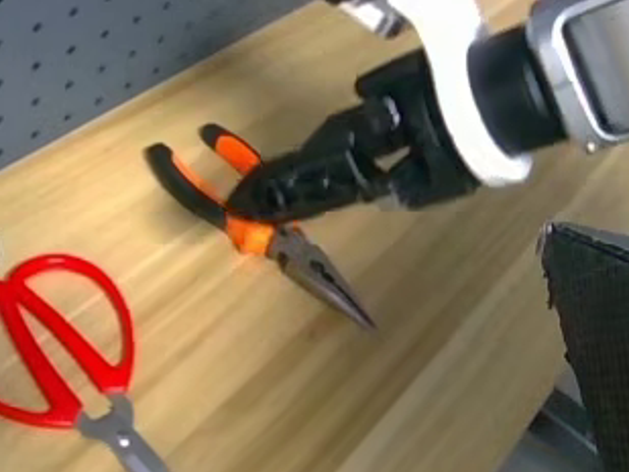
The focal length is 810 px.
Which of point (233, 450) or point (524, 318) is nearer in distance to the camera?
point (233, 450)

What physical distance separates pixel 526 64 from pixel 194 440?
0.20 metres

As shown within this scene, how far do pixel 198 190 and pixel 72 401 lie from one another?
0.14 metres

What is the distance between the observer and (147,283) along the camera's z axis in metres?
0.40

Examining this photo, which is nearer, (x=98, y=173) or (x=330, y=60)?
(x=98, y=173)

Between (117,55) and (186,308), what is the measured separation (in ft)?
0.50

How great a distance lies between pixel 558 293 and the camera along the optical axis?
0.11 meters

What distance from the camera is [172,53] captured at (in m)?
0.48

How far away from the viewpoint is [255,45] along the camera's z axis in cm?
54.2

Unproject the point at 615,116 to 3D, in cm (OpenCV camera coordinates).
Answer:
(10.4, -4.2, 29.4)

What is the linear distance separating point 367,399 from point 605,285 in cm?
30.3

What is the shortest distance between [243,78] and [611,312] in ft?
1.46

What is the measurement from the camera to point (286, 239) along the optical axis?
42.7cm

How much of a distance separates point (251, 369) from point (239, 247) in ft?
0.23

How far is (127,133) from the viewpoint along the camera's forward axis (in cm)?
45.7

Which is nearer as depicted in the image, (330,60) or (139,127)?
(139,127)

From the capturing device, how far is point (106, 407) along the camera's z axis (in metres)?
0.35

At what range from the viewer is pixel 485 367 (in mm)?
421

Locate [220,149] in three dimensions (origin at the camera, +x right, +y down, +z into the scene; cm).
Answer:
(-5.5, -5.1, 46.4)

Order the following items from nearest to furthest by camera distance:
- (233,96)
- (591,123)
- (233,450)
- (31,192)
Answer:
(591,123), (233,450), (31,192), (233,96)

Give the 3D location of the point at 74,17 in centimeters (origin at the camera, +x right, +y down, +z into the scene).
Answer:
(-12.1, -11.1, 38.6)

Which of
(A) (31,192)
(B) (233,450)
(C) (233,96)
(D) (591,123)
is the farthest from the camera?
(C) (233,96)

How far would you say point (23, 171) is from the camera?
1.375 ft
